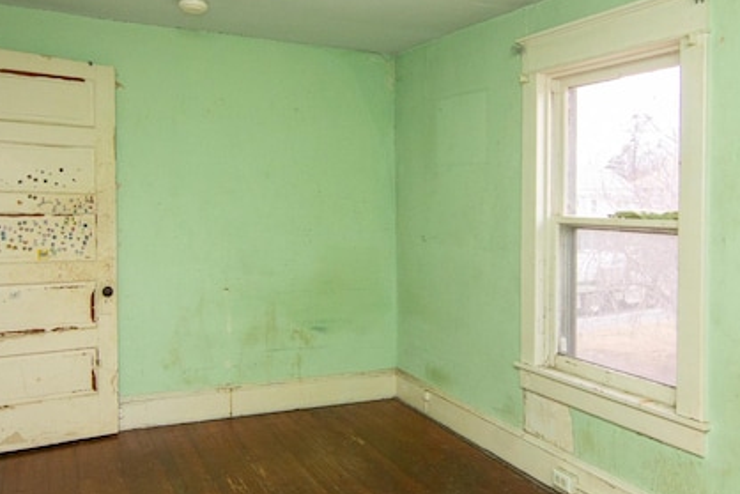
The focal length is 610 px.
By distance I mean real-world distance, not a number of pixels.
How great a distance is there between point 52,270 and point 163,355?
86 centimetres

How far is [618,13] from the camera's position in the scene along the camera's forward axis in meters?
2.66

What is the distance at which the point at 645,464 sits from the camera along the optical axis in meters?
2.69

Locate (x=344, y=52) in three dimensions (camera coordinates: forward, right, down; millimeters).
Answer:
(4245, -184, -1394)

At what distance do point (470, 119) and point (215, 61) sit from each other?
1677 millimetres

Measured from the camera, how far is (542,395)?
3.21m

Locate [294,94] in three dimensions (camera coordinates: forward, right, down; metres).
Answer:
(4.11, -0.52, -1.05)

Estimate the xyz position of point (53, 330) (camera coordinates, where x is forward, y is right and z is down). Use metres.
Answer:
(3.47, -1.80, 0.47)

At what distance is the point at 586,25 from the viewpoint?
2820mm

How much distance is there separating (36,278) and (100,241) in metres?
0.39

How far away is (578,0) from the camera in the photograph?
2.89 metres

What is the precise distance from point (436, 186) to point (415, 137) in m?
0.44

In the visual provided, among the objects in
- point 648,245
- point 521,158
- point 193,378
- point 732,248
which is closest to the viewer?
point 732,248

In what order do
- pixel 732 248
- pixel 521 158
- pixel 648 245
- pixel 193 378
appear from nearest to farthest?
pixel 732 248
pixel 648 245
pixel 521 158
pixel 193 378

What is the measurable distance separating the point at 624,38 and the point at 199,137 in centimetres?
254

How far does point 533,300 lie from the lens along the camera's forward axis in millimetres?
3236

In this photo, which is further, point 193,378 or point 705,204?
point 193,378

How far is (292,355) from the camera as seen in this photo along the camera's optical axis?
4.25 metres

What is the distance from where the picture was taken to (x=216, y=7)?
3280 mm

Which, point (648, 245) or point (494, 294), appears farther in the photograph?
point (494, 294)

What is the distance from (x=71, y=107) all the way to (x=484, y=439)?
3.06 m

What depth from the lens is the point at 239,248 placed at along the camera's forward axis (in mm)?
4039
